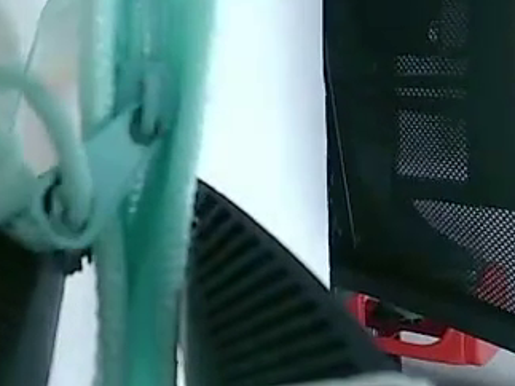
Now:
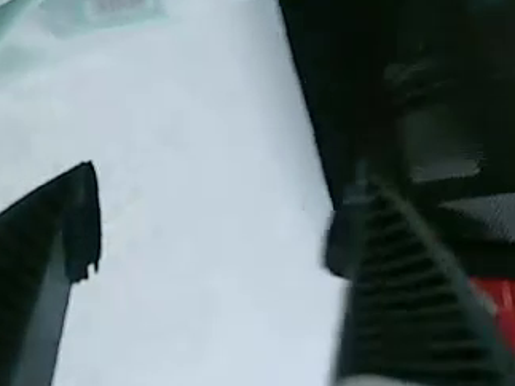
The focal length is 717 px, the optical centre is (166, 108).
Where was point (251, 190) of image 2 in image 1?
[233, 193]
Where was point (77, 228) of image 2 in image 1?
on the gripper
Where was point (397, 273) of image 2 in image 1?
on the gripper
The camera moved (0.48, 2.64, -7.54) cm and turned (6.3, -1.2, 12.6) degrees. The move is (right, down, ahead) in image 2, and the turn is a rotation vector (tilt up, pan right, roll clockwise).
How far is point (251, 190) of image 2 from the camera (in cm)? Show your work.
Same point in image 1: (233, 193)
Lens distortion: small
Without the rotation = (233, 193) rotated by (-6.3, 1.2, -12.6) degrees = (275, 255)
Disparity in y = 255 - 190 = 65 px
Pixels from centre = 255 - 108 = 147 px
Depth = (focal length * move down - pixels from centre * move ahead) / disparity = (717 * 2.64 - 147 * (-7.54)) / 65 = (1892.88 - (-1108.38)) / 65 = 3001.26 / 65 = 46.2 cm
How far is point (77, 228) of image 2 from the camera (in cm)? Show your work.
Same point in image 1: it moves with the camera, so can't triangulate
Estimated depth ≈ 12.3 cm
